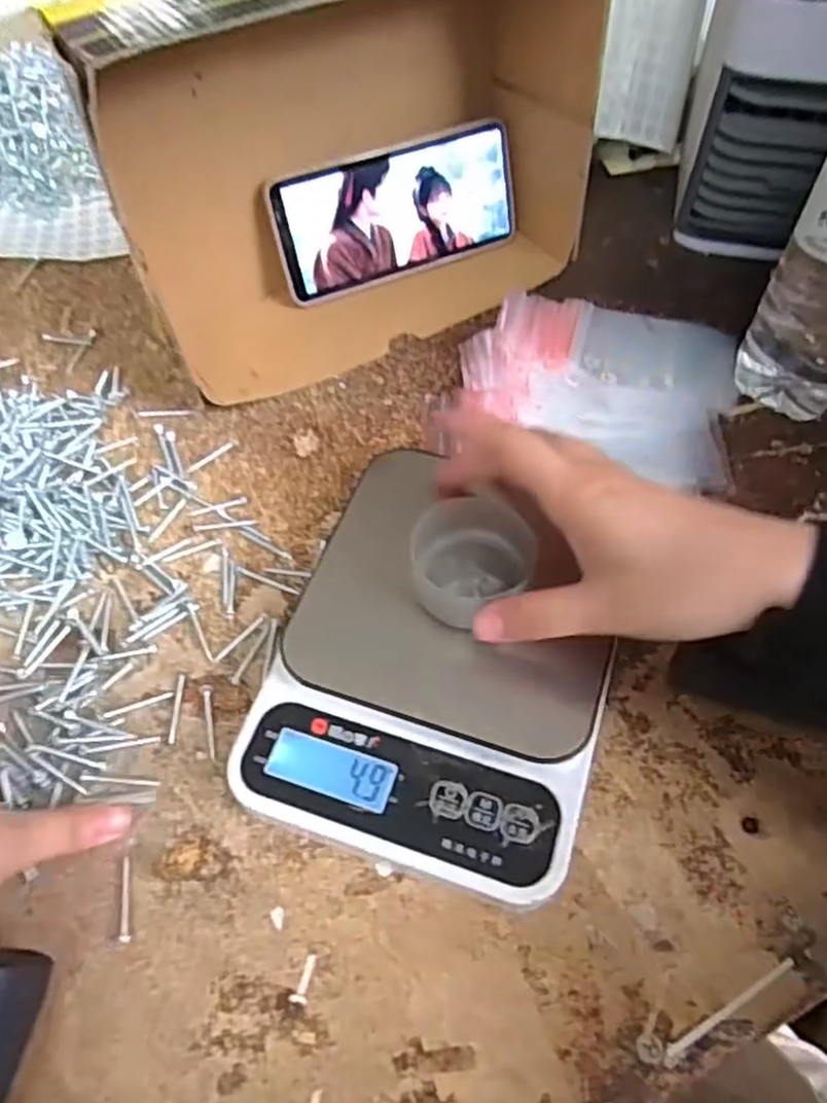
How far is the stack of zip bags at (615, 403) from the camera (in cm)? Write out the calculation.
Edge pixels: (459, 357), (730, 412)
Actual size across the line of sight ~ 16.6 cm
Size in the image = sqrt((730 - 459)**2 + (412 - 357)**2) = 277 px
Focal length ~ 760 px
Depth = focal length * actual size / size in the image = 760 * 16.6 / 277 = 45.5 cm
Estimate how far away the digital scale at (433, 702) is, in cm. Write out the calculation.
Edge pixels: (436, 456), (275, 822)
Actual size across the line of sight ~ 18.0 cm
Size in the image = sqrt((436 - 275)**2 + (822 - 456)**2) = 400 px
Depth = focal length * actual size / size in the image = 760 * 18.0 / 400 = 34.2 cm
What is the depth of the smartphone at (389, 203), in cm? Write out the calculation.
Edge pixels: (277, 247), (511, 176)
Actual size across the line of sight ~ 15.9 cm
Size in the image = sqrt((511 - 277)**2 + (247 - 176)**2) = 245 px
Depth = focal length * actual size / size in the image = 760 * 15.9 / 245 = 49.3 cm
